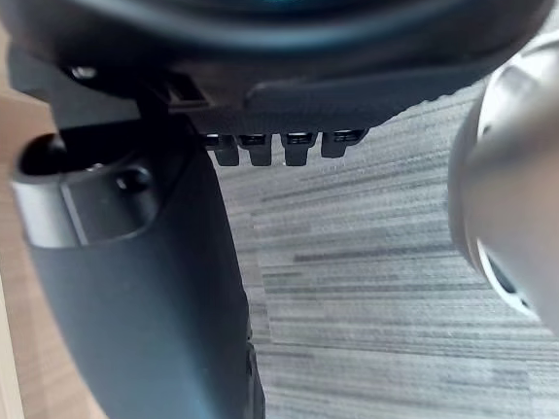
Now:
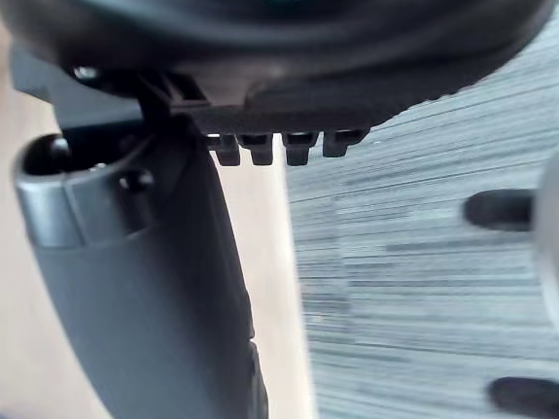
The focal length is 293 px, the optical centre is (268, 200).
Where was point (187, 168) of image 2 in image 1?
on the gripper
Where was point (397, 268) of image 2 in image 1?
[303, 276]
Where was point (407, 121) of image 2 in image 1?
hidden
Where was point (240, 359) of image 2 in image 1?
on the gripper
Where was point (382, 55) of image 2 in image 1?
on the gripper
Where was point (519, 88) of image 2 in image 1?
hidden
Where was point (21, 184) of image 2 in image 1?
on the gripper
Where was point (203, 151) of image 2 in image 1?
on the gripper
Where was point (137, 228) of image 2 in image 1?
on the gripper
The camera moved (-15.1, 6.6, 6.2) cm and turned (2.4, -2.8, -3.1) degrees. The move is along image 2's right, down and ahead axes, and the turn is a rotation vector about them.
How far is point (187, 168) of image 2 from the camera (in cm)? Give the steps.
Match in image 1: it moves with the camera, so can't triangulate
Estimated depth ≈ 6.1 cm
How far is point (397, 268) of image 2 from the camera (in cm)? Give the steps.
Match in image 1: (303, 276)
Lens distortion: small
With the camera's turn undone = (303, 276) rotated by (-2.4, 2.8, 3.1) degrees = (314, 292)
Shift in x = 314 - 397 = -83 px
Pixels from centre = 314 - 268 = 46 px
Depth = (focal length · move right - pixels from centre · move ahead) / shift = (293 · (-15.1) - 46 · 6.2) / (-83) = (-4424.3 - 285.2) / (-83) = -4709.5 / (-83) = 56.7 cm
